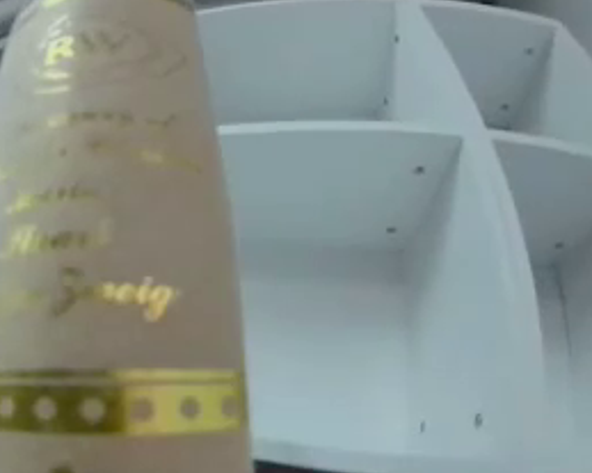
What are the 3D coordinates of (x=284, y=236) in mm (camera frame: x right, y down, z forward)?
(-17, 0, 564)

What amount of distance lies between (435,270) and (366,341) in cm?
14.0

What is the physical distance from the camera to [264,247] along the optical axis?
58.3cm

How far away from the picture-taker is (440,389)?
403mm

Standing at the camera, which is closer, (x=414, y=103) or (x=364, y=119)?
(x=414, y=103)

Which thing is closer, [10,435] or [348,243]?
[10,435]

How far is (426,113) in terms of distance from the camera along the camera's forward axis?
50.7 cm

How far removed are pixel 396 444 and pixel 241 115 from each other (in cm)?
63.6

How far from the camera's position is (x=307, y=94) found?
69.3cm

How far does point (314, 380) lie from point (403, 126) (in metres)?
0.337

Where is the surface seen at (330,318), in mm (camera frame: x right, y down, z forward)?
(54, 120, 534)

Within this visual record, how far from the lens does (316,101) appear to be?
70.8cm

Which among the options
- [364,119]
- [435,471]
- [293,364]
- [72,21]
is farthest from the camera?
[364,119]

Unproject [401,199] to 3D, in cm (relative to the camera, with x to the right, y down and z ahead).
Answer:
(13.6, -4.8, 48.7)

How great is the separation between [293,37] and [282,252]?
368 mm

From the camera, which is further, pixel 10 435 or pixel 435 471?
pixel 435 471

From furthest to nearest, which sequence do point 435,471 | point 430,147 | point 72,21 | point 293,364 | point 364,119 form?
point 364,119 → point 293,364 → point 430,147 → point 435,471 → point 72,21

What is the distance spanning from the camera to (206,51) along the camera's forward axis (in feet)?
1.970

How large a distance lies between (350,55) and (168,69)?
644mm

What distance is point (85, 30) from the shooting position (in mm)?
62

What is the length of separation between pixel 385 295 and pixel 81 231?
546 mm

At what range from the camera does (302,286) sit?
1.824ft

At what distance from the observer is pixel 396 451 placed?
17.67 inches
